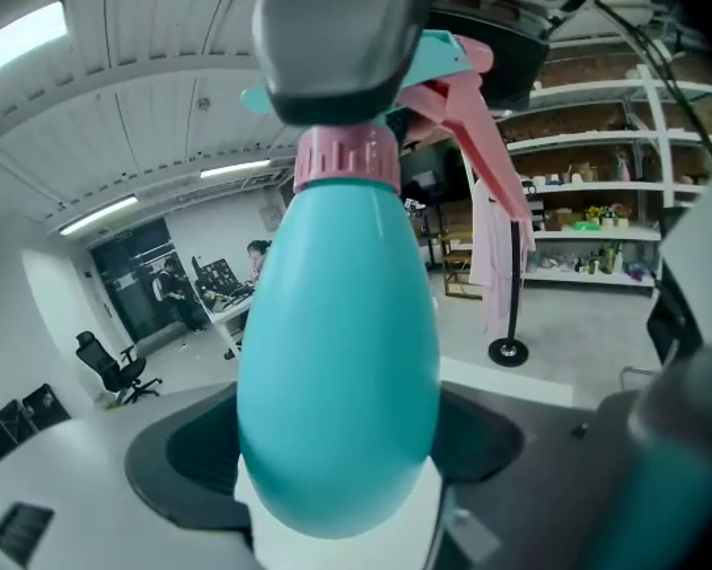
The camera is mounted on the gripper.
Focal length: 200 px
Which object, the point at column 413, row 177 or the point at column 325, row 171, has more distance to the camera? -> the point at column 413, row 177
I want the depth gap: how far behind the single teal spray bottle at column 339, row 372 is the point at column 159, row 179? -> ~2156 mm
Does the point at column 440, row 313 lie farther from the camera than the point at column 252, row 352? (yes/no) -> yes
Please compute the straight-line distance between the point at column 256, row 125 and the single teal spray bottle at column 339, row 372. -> ~4026 mm
